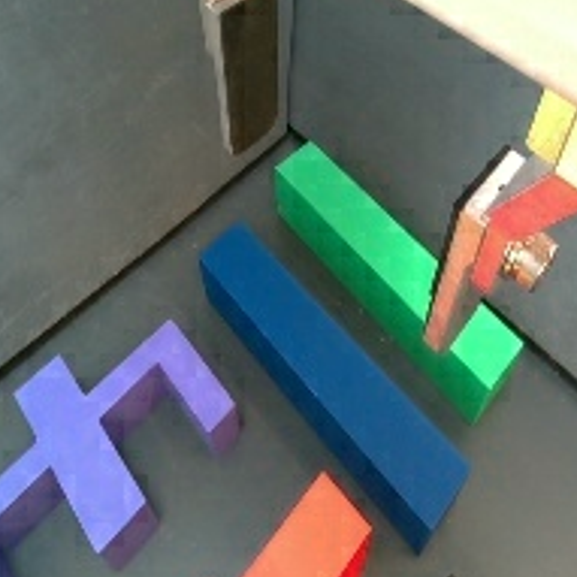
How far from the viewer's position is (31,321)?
33.6 centimetres

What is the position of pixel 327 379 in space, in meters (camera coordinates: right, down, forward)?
(0.024, 0.041, 0.280)

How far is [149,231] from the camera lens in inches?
14.76

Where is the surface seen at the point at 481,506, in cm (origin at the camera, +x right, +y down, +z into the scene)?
(11.7, 9.9, 27.8)

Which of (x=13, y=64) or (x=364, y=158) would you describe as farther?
(x=364, y=158)

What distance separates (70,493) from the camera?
26.1 centimetres

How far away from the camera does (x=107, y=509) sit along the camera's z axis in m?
0.256

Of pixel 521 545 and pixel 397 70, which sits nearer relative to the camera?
pixel 521 545

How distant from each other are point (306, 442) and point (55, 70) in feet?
0.846

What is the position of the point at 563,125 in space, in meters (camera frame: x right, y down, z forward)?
(0.059, -0.026, 0.099)

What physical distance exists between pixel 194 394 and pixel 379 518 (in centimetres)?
12.4

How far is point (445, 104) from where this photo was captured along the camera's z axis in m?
0.360

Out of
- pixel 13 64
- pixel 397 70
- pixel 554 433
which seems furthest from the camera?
pixel 397 70

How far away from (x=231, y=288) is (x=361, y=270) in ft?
0.298

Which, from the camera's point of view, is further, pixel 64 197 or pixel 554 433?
pixel 64 197

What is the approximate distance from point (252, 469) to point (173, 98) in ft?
0.747

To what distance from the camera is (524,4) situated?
6.1 cm

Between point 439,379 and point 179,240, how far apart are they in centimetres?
21.7

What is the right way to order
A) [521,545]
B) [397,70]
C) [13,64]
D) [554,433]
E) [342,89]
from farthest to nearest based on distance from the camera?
1. [342,89]
2. [397,70]
3. [13,64]
4. [554,433]
5. [521,545]

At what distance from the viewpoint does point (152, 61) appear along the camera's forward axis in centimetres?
37.2

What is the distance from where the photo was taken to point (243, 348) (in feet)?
1.108

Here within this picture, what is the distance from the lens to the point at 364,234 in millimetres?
336

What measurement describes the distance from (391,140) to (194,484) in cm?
24.7
